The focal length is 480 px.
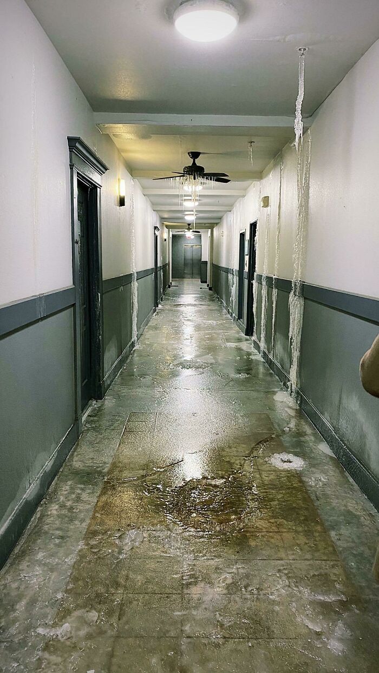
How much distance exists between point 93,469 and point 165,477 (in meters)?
0.44

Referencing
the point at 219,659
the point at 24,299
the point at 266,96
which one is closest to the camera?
the point at 219,659

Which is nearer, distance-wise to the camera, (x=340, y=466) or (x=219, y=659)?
(x=219, y=659)

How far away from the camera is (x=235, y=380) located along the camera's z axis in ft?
15.7

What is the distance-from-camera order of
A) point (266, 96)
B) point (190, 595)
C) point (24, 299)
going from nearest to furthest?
point (190, 595), point (24, 299), point (266, 96)

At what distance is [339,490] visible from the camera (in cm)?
255

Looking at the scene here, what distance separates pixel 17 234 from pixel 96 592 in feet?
4.89

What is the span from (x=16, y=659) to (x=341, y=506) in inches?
62.8

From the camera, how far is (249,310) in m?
7.33

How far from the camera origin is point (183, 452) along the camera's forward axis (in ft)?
9.89

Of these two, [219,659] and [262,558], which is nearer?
[219,659]

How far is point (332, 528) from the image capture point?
7.24 ft

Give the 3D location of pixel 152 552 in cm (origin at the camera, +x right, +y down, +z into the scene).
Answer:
(-16, 91, 201)

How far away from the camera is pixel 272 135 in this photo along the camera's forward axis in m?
4.06

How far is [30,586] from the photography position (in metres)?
1.80

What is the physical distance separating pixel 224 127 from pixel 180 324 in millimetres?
5142

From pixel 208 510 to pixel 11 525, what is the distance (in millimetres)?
909

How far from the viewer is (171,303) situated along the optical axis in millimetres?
12320

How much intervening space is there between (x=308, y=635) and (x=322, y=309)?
7.49 ft

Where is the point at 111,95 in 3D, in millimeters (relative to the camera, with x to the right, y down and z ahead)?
(-543, -1686, 3344)

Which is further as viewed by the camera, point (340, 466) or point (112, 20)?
point (340, 466)

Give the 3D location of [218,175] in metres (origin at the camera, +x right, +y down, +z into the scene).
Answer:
(0.32, -1.79, 5.31)

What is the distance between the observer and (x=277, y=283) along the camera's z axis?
512 centimetres
